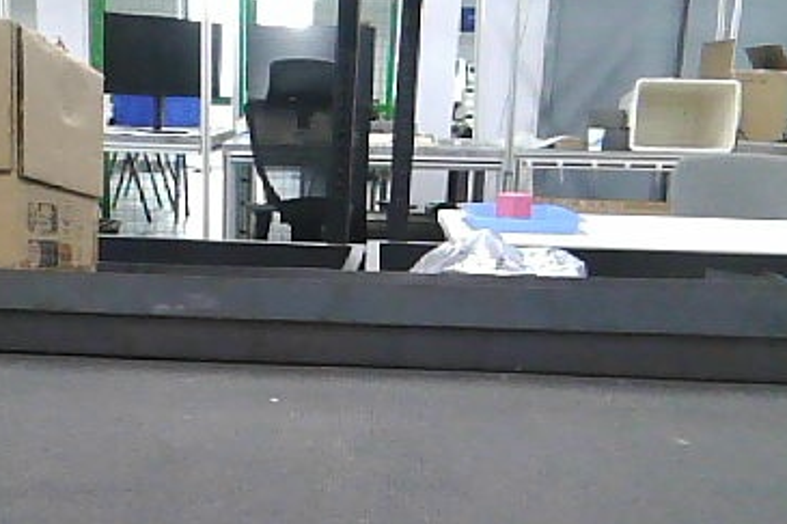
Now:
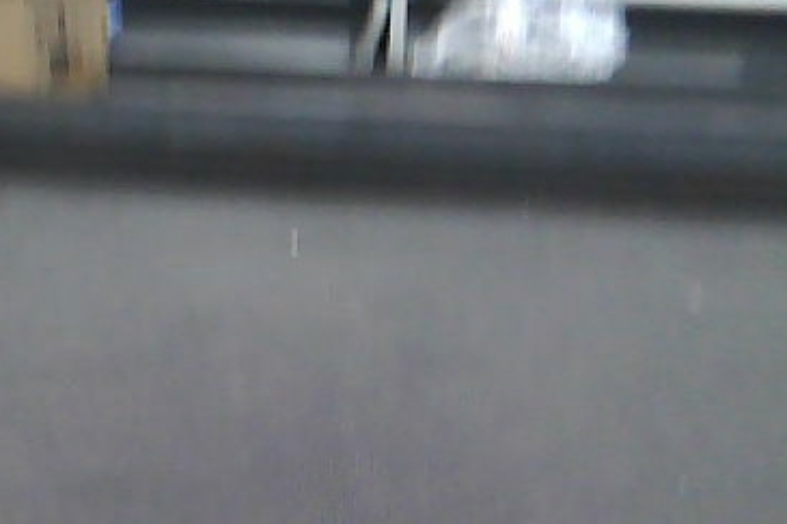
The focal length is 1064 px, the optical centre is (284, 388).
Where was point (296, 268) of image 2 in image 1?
[276, 420]
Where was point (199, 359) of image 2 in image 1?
[174, 486]
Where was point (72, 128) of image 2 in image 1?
[55, 305]
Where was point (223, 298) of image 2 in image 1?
[200, 441]
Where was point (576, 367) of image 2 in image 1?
[568, 493]
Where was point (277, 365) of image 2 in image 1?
[255, 491]
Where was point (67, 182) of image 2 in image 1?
[48, 357]
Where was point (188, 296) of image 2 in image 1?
[165, 439]
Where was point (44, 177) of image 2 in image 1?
[24, 354]
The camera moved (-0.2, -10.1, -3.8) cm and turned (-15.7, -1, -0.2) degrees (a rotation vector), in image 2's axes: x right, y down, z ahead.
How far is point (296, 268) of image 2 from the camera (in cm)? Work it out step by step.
Match in image 1: (276, 420)
Lens distortion: small
With the camera's turn undone = (276, 420) rotated by (15.7, 1, 0.2) degrees = (295, 123)
Disparity in y = 123 - 268 = -145 px
Pixels from centre = 123 - 388 = -265 px
Depth = (focal length × move down - pixels from centre × move ahead) / disparity = (1064 × (-10.1) - (-265) × (-3.8)) / (-145) = (-10746.4 - 1007) / (-145) = -11753.4 / (-145) = 81.1 cm
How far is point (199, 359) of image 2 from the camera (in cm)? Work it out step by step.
Match in image 1: (174, 486)
Lens distortion: small
With the camera's turn undone = (174, 486) rotated by (15.7, 1, 0.2) degrees = (192, 192)
Disparity in y = 192 - 359 = -167 px
Pixels from centre = 192 - 388 = -196 px
Depth = (focal length × move down - pixels from centre × move ahead) / disparity = (1064 × (-10.1) - (-196) × (-3.8)) / (-167) = (-10746.4 - 744.8) / (-167) = -11491.2 / (-167) = 68.8 cm
